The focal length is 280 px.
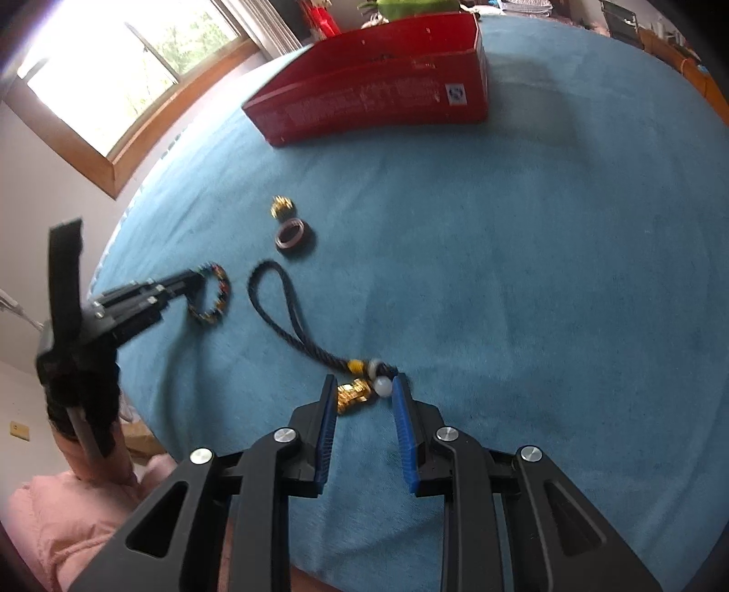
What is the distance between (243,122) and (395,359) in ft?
1.568

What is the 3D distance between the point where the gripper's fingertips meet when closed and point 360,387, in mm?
17

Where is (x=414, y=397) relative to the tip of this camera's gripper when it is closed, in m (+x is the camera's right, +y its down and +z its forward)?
(0.024, 0.007, 0.006)

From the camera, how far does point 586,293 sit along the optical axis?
0.116m

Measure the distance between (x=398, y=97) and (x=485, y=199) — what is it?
0.396 ft

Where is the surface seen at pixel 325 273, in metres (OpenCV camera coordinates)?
(-0.025, -0.024, 0.181)

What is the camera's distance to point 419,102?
182mm

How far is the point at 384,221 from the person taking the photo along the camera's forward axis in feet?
0.589

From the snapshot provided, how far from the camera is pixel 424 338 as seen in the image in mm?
144

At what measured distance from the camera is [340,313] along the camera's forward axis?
0.167 metres

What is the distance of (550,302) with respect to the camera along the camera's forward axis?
0.123m

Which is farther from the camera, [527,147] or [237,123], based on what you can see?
[237,123]

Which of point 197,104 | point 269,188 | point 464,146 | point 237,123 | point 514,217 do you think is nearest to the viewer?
point 514,217

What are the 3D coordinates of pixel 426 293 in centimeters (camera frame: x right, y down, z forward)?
(3.4, -0.9, 15.2)

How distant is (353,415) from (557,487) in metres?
0.110

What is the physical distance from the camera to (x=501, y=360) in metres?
0.125

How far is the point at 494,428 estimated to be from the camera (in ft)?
0.375

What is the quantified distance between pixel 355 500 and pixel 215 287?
0.203m

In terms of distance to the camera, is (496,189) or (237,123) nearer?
(496,189)

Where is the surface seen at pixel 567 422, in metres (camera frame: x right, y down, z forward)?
(0.097, 0.054, 0.100)

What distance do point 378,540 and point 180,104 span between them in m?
1.916

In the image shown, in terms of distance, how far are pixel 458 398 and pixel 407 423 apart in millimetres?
53

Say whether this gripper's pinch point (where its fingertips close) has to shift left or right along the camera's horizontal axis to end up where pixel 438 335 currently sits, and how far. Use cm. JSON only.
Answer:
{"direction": "right", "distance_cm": 3.7}

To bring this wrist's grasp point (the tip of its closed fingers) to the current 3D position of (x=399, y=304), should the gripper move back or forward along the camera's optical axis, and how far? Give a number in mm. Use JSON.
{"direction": "forward", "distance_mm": 26}

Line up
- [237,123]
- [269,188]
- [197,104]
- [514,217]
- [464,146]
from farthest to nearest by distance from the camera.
[197,104]
[237,123]
[269,188]
[464,146]
[514,217]

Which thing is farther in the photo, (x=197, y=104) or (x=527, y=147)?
(x=197, y=104)

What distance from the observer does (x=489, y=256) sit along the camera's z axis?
14.5cm
